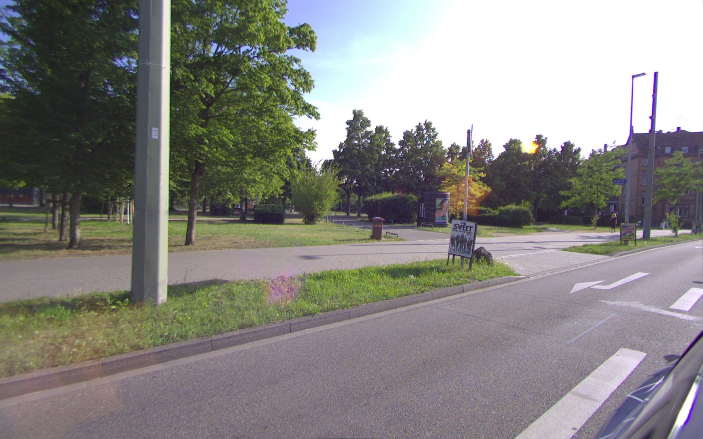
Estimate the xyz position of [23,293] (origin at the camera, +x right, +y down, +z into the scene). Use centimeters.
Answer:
(-452, 106, 508)

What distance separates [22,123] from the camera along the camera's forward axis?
25.7 ft

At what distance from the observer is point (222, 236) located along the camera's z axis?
47.4ft

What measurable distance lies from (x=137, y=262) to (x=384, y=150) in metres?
53.4

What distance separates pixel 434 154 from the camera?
49658 millimetres

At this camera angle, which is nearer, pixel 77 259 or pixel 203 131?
pixel 77 259

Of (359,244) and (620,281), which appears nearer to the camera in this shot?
(620,281)

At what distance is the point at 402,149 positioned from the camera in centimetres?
5637

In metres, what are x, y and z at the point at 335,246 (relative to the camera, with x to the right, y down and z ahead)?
(-0.37, 0.99, 11.89)

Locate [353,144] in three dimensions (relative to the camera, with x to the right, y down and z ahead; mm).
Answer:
(959, -9548, 50988)

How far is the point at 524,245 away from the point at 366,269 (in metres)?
10.6

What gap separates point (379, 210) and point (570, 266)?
75.9ft

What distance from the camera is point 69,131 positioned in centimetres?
875

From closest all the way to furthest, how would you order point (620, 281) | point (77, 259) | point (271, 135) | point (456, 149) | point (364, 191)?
1. point (77, 259)
2. point (620, 281)
3. point (271, 135)
4. point (364, 191)
5. point (456, 149)

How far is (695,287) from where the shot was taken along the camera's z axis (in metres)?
7.77

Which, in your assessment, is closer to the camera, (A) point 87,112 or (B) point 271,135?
(A) point 87,112

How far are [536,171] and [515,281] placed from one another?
2083 inches

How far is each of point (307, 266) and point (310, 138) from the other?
240 inches

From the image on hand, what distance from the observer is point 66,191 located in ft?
30.2

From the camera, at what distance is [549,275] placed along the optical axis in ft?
30.4

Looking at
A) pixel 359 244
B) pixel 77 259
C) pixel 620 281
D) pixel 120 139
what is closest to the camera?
pixel 77 259

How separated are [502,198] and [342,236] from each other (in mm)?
43054

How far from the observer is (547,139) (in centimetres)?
5567
